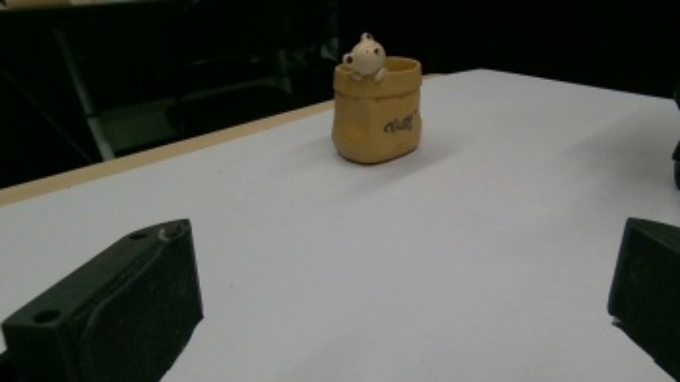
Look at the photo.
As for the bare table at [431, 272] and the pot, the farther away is the pot.
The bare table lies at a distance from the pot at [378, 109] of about 0.168 metres.
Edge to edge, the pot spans 0.075 metres.
